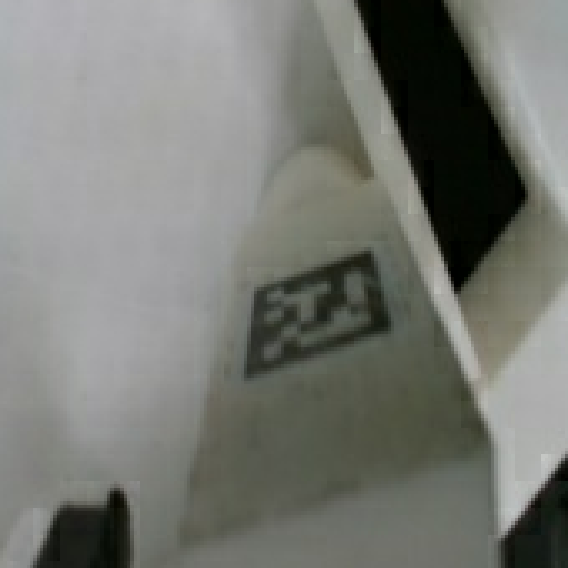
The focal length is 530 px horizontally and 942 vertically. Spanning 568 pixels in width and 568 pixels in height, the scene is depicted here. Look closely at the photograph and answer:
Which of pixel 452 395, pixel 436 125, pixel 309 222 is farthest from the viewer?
pixel 436 125

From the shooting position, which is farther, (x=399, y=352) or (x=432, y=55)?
(x=432, y=55)

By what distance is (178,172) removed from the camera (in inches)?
5.24

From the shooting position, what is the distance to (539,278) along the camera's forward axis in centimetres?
11.6

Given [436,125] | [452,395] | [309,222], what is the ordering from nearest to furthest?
1. [452,395]
2. [309,222]
3. [436,125]

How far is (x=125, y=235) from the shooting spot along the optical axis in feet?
0.45

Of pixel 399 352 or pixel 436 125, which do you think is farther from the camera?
pixel 436 125

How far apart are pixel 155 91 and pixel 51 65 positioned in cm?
2.4

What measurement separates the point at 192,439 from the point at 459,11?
9.2 centimetres

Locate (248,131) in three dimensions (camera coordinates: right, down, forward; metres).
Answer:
(-0.009, -0.021, 0.131)

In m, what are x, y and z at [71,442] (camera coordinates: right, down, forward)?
(-0.058, 0.024, 0.147)

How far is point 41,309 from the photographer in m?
0.14

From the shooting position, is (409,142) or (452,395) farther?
(409,142)

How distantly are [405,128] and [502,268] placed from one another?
0.100 ft

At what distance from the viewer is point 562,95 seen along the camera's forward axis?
0.10 metres

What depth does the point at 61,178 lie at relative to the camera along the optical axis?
13.4 centimetres

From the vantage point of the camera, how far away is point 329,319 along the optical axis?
7.5cm

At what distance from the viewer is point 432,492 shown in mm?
48

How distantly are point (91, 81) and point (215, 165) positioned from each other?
0.03 meters

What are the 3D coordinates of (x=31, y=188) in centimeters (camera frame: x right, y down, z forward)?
(-6.3, -1.3, 13.4)

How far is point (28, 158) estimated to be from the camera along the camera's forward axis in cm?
13.3

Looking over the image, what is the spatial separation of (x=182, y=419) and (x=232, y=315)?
0.07m

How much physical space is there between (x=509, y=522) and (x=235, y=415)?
0.08 metres
